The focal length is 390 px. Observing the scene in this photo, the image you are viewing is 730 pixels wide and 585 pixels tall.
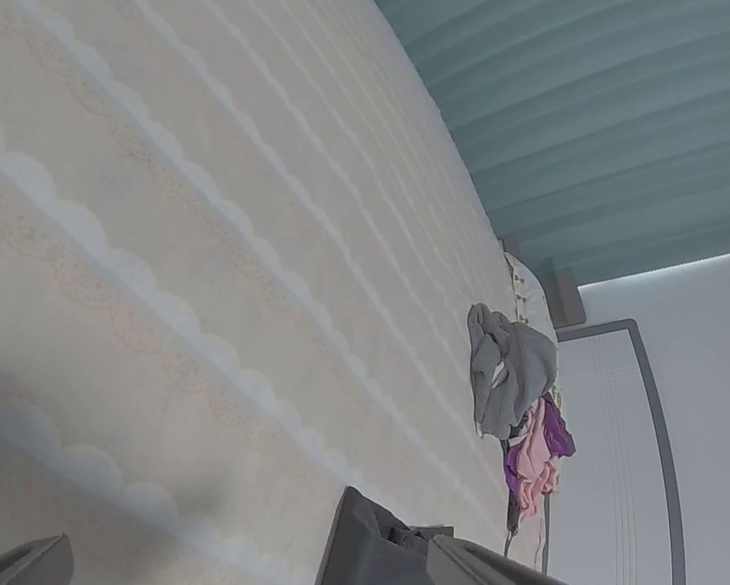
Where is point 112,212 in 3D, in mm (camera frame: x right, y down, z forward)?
(-104, -38, 144)

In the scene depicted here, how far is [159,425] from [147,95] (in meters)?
0.17

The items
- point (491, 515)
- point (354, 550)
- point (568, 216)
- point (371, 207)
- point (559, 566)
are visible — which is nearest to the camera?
point (354, 550)

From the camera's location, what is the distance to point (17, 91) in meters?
0.11

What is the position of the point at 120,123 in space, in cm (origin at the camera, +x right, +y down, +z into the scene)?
(-11.1, -8.7, 15.9)

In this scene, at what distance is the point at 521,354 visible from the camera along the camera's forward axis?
2.035 ft

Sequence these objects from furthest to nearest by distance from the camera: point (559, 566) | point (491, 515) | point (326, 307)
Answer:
point (559, 566) > point (491, 515) > point (326, 307)

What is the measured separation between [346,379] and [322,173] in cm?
17.0

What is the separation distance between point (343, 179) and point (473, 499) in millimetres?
434

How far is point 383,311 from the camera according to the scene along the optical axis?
354mm

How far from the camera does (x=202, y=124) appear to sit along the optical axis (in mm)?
212

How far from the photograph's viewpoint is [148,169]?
167 mm

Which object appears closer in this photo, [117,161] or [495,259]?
[117,161]

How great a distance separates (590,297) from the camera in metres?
1.80

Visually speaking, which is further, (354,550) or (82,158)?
(354,550)

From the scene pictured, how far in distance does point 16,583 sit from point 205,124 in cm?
23.7

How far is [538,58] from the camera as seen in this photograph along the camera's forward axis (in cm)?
132.3

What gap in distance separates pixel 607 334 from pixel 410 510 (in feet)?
5.18

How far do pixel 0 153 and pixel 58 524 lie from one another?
141mm

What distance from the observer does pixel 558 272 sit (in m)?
1.89

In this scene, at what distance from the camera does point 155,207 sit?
6.49 inches

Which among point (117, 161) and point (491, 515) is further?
point (491, 515)

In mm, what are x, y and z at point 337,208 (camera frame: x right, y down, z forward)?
(-22, -70, 329)
